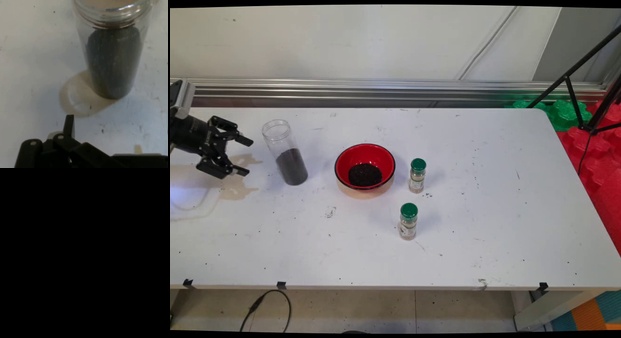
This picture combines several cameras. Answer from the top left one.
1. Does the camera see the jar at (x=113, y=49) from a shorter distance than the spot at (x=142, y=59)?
Yes.
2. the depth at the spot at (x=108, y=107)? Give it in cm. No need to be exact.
30 centimetres.
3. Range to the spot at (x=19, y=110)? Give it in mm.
315 millimetres.
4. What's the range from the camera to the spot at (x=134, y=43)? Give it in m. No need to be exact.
0.19 metres.
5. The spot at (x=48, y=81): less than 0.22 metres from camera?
No.
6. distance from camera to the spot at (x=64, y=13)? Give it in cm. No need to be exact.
37 centimetres.
